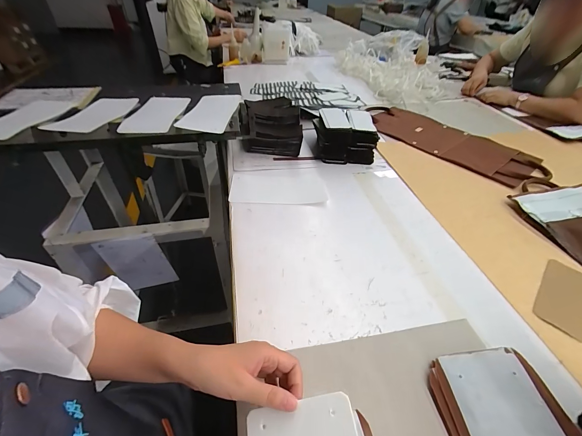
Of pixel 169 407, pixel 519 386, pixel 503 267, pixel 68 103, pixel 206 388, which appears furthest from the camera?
pixel 68 103

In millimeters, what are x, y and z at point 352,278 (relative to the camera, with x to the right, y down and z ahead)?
(110, 109, 490)

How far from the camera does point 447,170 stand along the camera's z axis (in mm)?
762

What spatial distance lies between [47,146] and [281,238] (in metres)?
0.573

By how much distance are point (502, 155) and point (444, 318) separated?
62.1cm

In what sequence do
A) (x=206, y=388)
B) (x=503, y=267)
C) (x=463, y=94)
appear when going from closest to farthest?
(x=206, y=388), (x=503, y=267), (x=463, y=94)

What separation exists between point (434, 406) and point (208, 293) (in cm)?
70.1

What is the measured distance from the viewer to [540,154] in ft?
2.776

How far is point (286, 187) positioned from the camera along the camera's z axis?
681mm

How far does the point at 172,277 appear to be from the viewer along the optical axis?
0.819 metres

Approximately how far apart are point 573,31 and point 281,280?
4.775 feet

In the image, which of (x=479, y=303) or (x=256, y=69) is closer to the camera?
(x=479, y=303)

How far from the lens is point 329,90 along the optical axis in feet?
3.791

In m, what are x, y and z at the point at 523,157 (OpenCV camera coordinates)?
(0.686, -0.180, 0.808)

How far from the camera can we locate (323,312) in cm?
43.9

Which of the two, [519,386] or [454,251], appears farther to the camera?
[454,251]

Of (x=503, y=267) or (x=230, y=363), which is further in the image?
(x=503, y=267)

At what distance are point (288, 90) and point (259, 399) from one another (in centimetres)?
117.7

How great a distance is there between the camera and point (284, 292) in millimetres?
459

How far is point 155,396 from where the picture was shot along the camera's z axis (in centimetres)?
46.2

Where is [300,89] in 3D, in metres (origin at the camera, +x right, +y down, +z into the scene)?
(0.040, -0.560, 1.190)

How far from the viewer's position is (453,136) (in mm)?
909

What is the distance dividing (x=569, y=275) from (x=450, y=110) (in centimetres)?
85.9
